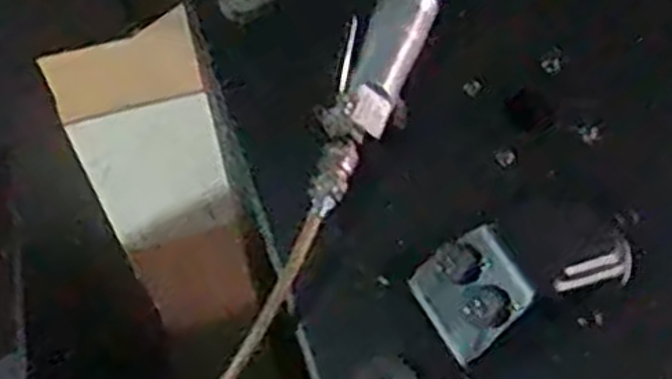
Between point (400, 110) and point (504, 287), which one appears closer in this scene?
point (504, 287)

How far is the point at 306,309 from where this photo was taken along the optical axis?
1.860ft

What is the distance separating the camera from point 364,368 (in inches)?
21.56

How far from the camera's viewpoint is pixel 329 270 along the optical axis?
581 mm

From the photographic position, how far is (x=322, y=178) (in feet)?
1.941

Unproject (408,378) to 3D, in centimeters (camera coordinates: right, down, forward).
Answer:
(4.2, 10.8, 54.5)

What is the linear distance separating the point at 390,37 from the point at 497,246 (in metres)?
0.166

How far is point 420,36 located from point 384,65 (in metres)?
0.035

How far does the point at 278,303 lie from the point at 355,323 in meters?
0.048

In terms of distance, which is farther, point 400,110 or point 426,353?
point 400,110

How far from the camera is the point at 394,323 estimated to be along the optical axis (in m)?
0.565

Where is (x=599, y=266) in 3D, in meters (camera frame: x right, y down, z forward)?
(0.158, 0.046, 0.568)

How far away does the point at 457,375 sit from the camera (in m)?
0.551

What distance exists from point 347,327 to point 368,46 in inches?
7.44

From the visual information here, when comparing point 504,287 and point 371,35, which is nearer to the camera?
point 504,287

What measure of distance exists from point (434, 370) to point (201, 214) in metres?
0.632

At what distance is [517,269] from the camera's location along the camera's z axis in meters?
0.542

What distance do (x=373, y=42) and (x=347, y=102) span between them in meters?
0.052

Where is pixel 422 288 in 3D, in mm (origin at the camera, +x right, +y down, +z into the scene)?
(52, 59, 567)

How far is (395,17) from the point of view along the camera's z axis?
0.631m

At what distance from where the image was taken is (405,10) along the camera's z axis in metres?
0.633
